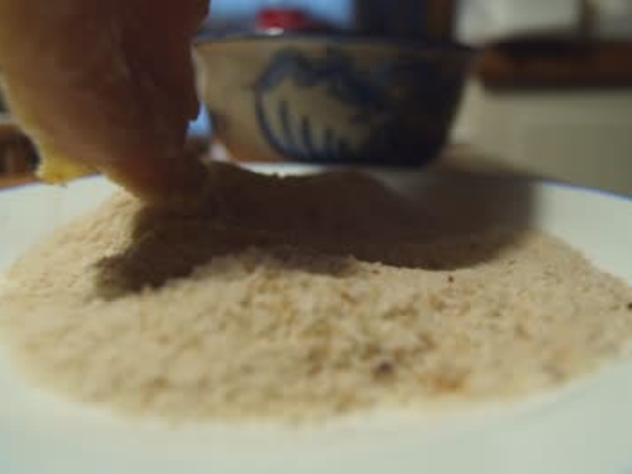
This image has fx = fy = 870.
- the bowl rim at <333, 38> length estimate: 12 cm.
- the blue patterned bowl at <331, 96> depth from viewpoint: 38 cm.
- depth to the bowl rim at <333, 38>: 37 cm.
